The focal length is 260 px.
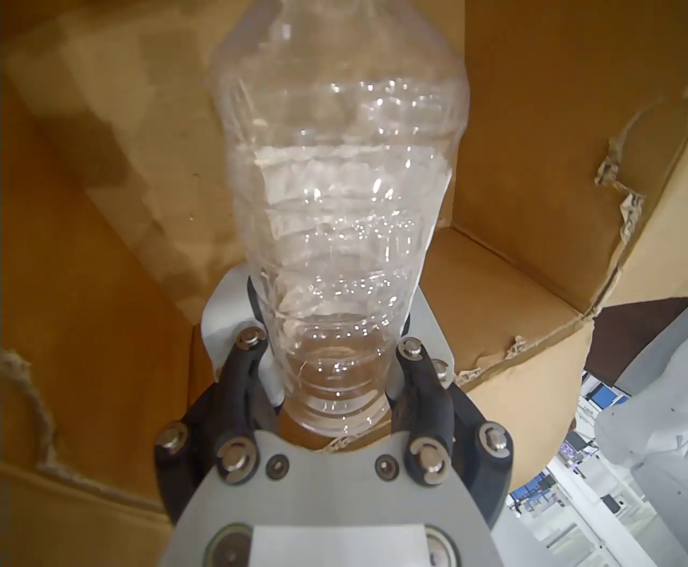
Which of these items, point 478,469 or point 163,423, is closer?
point 478,469

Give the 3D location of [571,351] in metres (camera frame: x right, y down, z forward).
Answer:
(0.172, 0.047, 0.177)

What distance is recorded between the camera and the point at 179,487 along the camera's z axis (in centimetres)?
6.2

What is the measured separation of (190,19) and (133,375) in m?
0.201

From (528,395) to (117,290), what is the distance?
11.20 inches

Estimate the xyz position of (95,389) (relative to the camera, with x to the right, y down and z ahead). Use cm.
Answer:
(-11.0, 4.7, 11.1)

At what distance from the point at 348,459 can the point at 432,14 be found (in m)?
0.268

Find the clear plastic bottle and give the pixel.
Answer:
[339, 203]

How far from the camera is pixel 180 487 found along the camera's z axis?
0.061 meters

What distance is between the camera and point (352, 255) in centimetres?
7.8

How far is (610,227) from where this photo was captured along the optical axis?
14.0 cm

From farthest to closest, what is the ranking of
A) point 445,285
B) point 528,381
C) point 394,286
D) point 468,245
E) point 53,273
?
1. point 468,245
2. point 445,285
3. point 528,381
4. point 53,273
5. point 394,286

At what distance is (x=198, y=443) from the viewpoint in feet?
0.231

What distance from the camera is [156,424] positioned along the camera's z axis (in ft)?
0.463

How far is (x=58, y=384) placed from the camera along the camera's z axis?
94 millimetres

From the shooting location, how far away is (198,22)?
130mm

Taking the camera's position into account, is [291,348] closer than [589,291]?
Yes

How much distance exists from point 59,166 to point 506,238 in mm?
326
